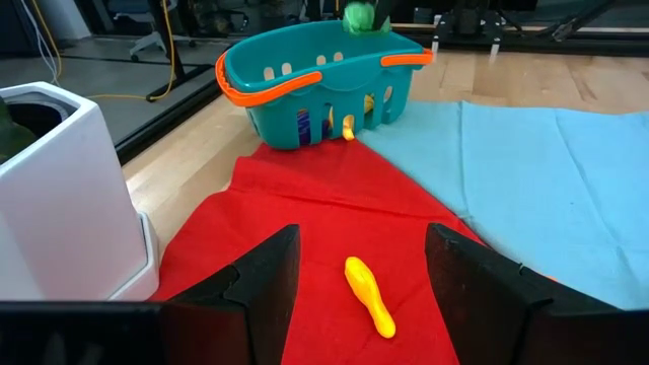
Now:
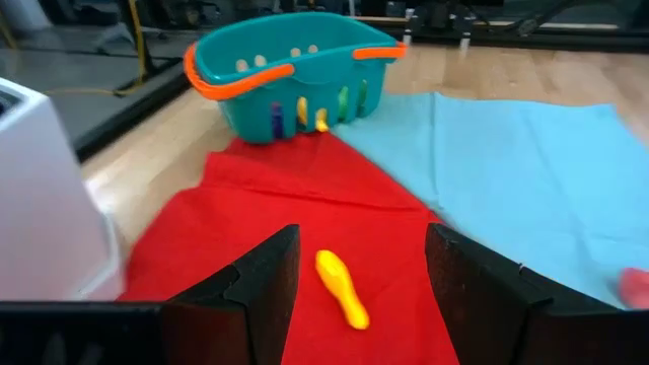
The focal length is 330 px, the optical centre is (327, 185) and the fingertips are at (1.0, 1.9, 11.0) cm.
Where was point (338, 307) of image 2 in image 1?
[368, 315]
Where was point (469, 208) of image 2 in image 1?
[499, 218]
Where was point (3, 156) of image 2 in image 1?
[59, 160]
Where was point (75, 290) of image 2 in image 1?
[112, 290]
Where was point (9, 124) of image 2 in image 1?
[65, 130]
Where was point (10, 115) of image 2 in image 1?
[65, 121]
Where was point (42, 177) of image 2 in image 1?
[90, 180]
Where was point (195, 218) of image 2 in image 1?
[223, 222]
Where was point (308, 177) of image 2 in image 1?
[334, 184]
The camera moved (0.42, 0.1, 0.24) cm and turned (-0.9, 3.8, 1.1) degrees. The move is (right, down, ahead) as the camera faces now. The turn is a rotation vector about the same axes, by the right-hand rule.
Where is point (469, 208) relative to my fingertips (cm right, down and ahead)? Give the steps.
Match in image 1: (499, 218)
Lens distortion: small
Without the rotation = (499, 218) rotated by (0.9, -3.8, -1.1) degrees = (472, 209)
Parallax in x = 472 - 469 = 3 px, too small to triangulate
Depth by eye: about 27.6 cm
Right of the camera = (x - centre x) * depth / focal length = (469 - 327) * 27.6 / 330 = 11.9 cm
Down from the camera = (y - centre y) * depth / focal length = (208 - 185) * 27.6 / 330 = 1.9 cm
From the fingertips = (right, down, depth) - fingertips = (11.9, 1.9, 27.6) - (1.0, 1.9, 11.0) = (10.9, 0.0, 16.6) cm
If I closed now, would that point be between the fingertips? no
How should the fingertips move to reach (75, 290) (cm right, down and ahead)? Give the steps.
Match in image 1: (112, 290)
Lens distortion: small
Without the rotation = (112, 290) rotated by (0.9, -3.8, -1.1) degrees = (83, 294)
Parallax in x = 83 - 75 = 8 px, too small to triangulate
Depth by eye: about 20.3 cm
Right of the camera: about -15.8 cm
Down from the camera: about 6.5 cm
From the fingertips = (right, down, depth) - fingertips = (-15.8, 6.5, 20.3) - (1.0, 1.9, 11.0) = (-16.8, 4.6, 9.3) cm
If I closed now, would that point be between the fingertips? no
